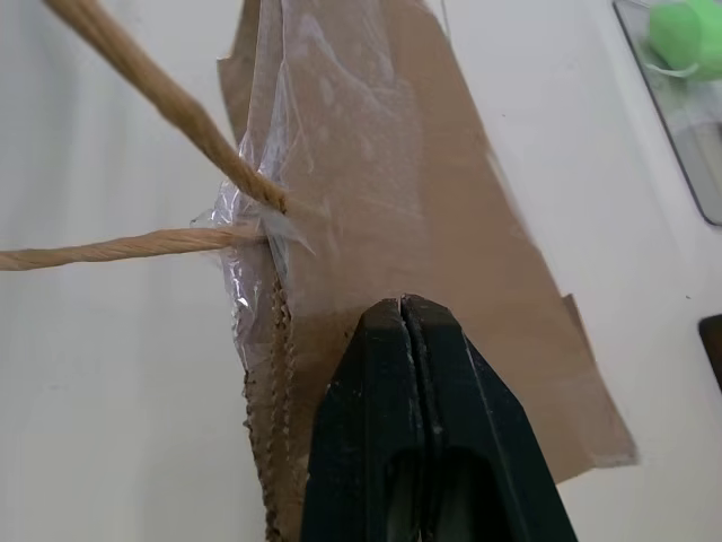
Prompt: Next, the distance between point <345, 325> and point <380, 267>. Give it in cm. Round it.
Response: 2 cm

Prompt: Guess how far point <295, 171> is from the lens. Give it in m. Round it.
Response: 0.11 m

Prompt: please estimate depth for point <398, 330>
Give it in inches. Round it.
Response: 3 in

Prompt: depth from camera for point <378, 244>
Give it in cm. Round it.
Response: 11 cm

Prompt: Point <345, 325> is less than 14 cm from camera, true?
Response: yes

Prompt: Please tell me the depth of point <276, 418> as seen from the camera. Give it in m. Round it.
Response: 0.08 m

